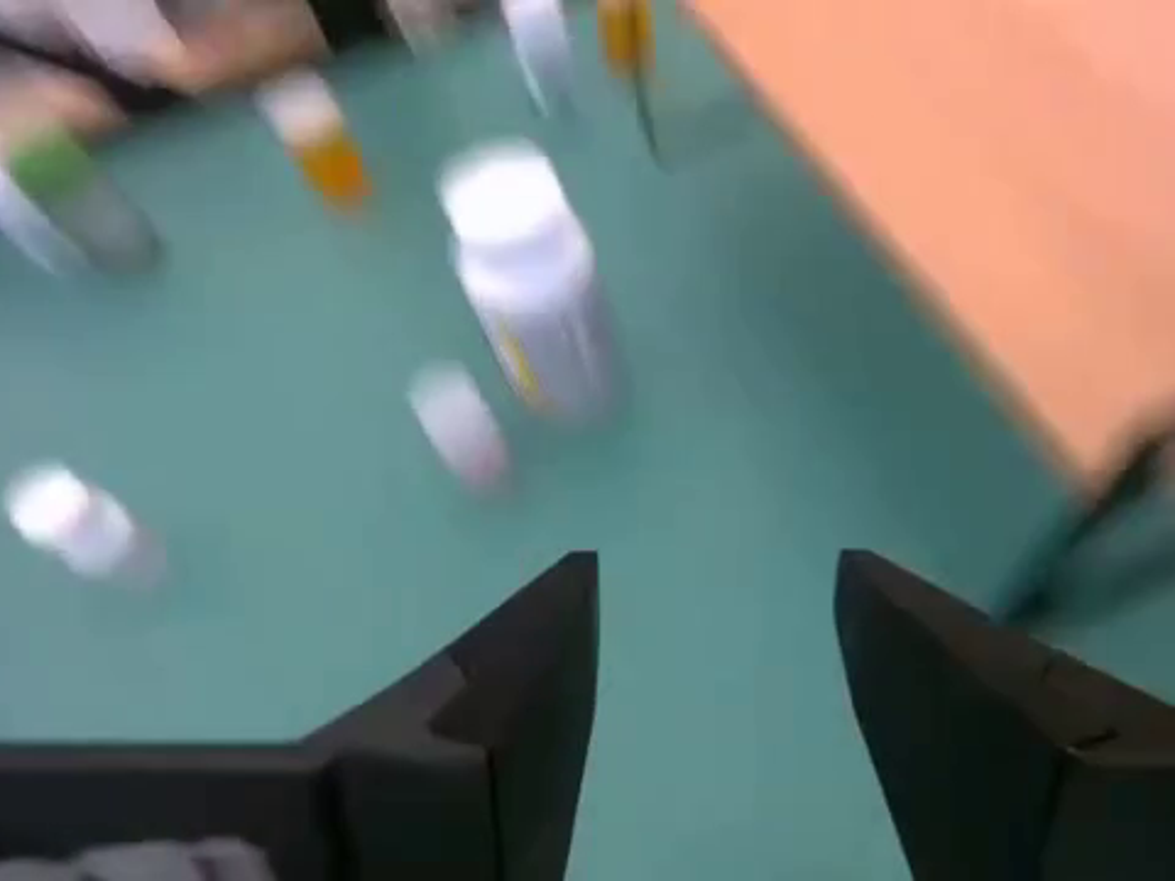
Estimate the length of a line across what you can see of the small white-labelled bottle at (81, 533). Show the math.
True size ≈ 3.7 cm
Endpoints: (64, 562), (107, 494)
Size in pixels = √((107 − 64)² + (562 − 494)²) = 80 px
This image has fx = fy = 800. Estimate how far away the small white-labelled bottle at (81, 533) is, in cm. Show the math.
Distance = focal length × true size ÷ size in pixels = 800 × 3.7 ÷ 80 = 37.0 cm
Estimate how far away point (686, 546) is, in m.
0.38
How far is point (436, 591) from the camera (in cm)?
38.9
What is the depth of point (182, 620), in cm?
40.0
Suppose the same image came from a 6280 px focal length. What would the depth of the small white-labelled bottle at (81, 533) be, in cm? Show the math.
Distance = focal length × true size ÷ size in pixels = 6280 × 3.7 ÷ 80 = 290.4 cm
